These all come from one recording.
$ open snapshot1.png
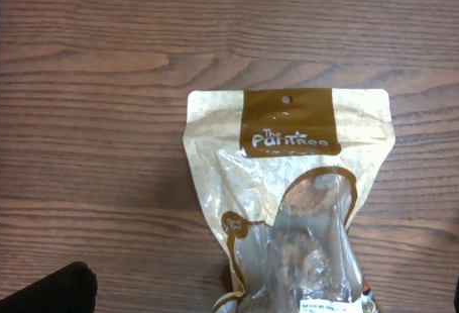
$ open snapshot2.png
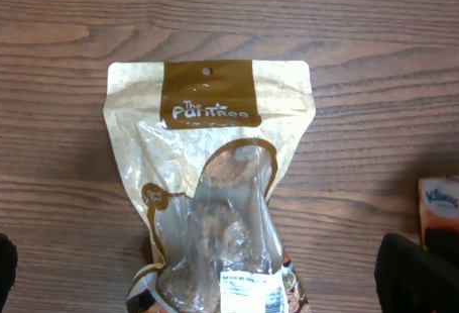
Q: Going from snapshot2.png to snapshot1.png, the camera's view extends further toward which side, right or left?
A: Left
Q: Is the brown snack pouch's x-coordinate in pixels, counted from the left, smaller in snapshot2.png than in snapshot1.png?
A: Yes
